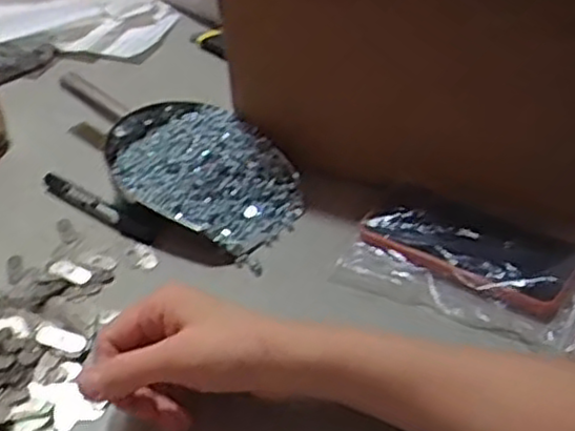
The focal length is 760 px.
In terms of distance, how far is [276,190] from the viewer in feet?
2.071

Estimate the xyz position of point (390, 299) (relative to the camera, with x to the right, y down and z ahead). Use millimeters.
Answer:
(74, 60, 545)

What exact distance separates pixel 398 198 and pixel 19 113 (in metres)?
0.396

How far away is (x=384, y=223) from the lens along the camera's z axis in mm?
584

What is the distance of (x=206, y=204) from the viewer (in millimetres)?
611

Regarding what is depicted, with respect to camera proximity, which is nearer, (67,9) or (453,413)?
(453,413)

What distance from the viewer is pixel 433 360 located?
1.409 feet

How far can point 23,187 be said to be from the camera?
26.81 inches

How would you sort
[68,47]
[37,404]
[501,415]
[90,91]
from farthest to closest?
1. [68,47]
2. [90,91]
3. [37,404]
4. [501,415]

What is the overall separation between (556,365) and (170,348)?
0.218 meters

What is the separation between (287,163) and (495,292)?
20.8 cm

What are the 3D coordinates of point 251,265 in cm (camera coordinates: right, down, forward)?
(-2.8, 3.8, 58.5)

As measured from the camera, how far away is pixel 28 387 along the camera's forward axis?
0.486 metres

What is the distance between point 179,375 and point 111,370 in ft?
0.128

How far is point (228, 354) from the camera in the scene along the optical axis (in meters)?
0.427

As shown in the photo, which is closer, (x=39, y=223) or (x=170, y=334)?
(x=170, y=334)

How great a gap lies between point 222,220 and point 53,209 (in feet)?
0.510

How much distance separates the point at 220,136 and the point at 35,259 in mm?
183

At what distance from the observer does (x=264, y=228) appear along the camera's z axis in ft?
2.005

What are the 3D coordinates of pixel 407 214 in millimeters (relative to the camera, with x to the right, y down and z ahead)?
(93, 0, 589)

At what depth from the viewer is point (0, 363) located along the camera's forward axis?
49.4 cm

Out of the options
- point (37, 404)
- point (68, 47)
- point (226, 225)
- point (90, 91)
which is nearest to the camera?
point (37, 404)

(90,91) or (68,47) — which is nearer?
(90,91)
